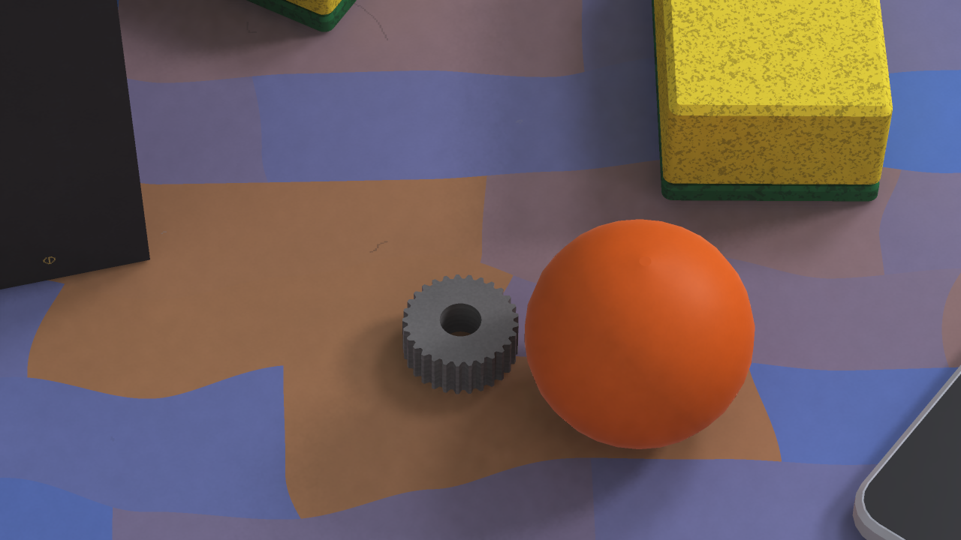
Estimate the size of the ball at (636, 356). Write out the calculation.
Physical size ≈ 5.6 cm
Edges: (627, 448), (650, 220)
Size in pixels = √((650 - 627)² + (448 - 220)²) = 229 px
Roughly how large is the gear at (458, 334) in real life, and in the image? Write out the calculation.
Physical size ≈ 2.9 cm
Edges: (402, 334), (517, 334)
Size in pixels = 517 - 402 = 115 px
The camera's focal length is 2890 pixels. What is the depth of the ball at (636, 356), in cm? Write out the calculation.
Distance from the camera = focal length · physical size / size in pixels = 2890 · 5.6 / 229 = 70.7 cm
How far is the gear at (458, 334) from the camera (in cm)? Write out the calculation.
Distance from the camera = focal length · physical size / size in pixels = 2890 · 2.9 / 115 = 72.9 cm
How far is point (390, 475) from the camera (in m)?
0.721
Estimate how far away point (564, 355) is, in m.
0.694
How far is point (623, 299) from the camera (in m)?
0.688
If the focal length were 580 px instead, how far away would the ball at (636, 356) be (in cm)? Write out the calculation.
Distance from the camera = focal length · physical size / size in pixels = 580 · 5.6 / 229 = 14.2 cm
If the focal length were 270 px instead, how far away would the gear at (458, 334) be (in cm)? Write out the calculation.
Distance from the camera = focal length · physical size / size in pixels = 270 · 2.9 / 115 = 6.8 cm
